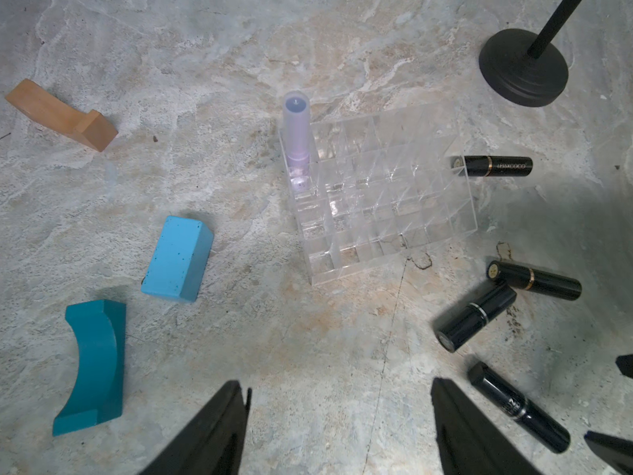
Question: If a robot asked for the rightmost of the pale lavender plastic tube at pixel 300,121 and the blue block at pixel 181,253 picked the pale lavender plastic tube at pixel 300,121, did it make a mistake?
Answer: no

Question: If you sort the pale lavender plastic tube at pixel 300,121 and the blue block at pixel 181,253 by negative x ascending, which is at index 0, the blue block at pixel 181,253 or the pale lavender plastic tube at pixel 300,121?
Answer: the pale lavender plastic tube

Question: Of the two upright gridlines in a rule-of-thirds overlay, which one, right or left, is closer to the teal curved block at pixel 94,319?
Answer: left

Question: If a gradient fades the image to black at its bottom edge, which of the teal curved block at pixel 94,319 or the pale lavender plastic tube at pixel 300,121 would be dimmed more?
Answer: the teal curved block

